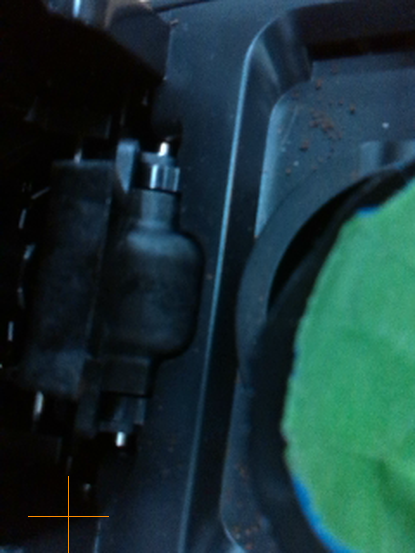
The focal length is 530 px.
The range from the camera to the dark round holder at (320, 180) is 0.09 metres.
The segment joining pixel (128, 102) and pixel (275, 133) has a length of 0.03 metres.
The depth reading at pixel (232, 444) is 0.10 metres.
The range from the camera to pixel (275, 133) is 0.10 metres.
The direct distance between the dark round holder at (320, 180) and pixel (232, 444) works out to 0.05 metres.
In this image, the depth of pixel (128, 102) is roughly 0.11 metres.
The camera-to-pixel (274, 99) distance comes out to 0.10 metres.
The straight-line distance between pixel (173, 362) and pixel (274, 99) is 0.05 metres.
